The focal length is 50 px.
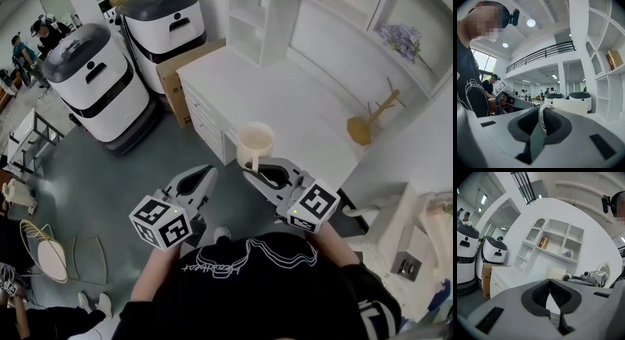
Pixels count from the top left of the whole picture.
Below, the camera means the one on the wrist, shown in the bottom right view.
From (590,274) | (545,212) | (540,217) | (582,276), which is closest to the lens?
(590,274)

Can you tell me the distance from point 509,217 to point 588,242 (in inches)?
162.46

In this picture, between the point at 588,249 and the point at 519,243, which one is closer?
the point at 588,249

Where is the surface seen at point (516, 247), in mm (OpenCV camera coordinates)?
(-638, -219, 1221)

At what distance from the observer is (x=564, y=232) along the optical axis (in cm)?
93.2

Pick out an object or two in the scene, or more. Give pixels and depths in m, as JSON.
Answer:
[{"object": "cup", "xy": [556, 272], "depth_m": 0.159}]

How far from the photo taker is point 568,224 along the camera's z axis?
724 mm

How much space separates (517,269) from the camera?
85.4cm

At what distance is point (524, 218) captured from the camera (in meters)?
1.404

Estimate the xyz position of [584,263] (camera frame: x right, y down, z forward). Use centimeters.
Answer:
(82.8, 14.9, 73.2)

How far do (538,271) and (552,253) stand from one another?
1.519ft

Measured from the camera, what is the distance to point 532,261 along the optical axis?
0.902m

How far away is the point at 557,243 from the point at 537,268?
655 mm

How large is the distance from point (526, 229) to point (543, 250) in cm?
87.0

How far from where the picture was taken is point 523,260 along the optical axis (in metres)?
1.080

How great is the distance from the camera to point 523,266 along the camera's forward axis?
105.4 cm

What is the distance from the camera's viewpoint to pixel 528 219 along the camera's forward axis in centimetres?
132.8

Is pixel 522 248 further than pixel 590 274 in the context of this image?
Yes
